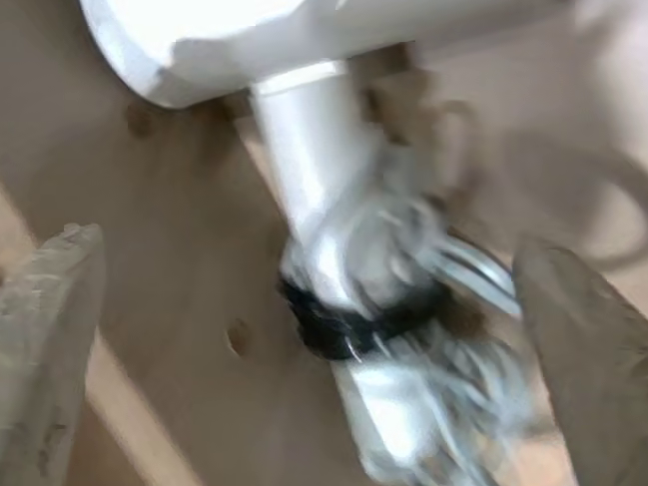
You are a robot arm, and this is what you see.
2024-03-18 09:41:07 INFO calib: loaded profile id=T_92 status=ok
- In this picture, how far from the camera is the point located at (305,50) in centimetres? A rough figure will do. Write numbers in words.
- Nineteen centimetres
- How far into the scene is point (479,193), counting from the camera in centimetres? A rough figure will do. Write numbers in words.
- Twenty-four centimetres
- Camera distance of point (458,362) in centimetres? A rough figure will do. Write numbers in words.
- Twenty-four centimetres
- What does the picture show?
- It shows a white tubular object with a black strap and tangled pale strands or cords around it, over a brown surface, with a gripper finger on each side.
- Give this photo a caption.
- A blurry close-up of a white T-shaped object between two gripper fingers.
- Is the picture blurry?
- Yes, quite blurry.
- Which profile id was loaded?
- T_92
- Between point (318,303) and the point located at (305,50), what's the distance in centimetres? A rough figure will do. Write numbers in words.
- Eight centimetres
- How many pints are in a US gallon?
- 8 pints
